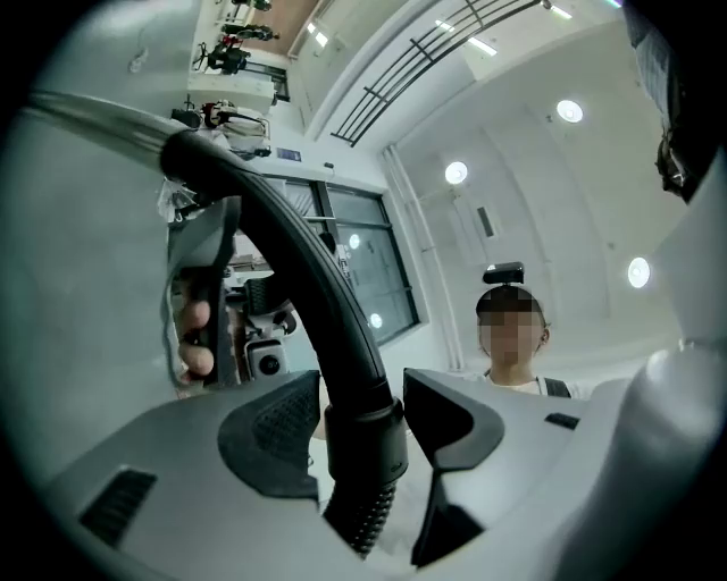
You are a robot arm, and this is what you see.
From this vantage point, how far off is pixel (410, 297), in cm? Looks like 432.1 cm.
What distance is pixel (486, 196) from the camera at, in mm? Pixel (486, 196) sits about 3279 mm away.
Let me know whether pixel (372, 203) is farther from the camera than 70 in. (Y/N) Y
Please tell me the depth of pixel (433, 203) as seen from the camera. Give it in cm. I'd say 422.2 cm.
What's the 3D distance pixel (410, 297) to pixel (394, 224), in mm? roughly 1962 mm
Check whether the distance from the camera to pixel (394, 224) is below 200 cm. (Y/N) N
